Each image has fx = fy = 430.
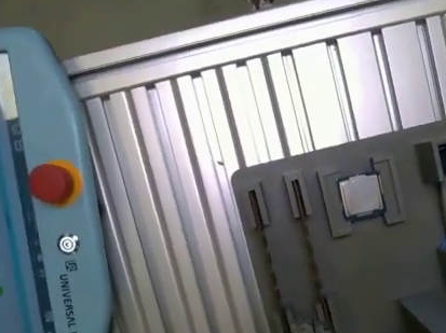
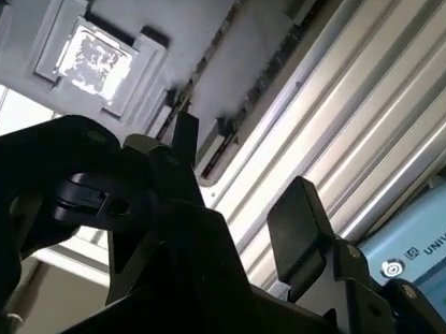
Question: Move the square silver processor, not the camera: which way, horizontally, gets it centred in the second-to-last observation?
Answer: left

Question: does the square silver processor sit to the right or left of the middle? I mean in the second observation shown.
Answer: left

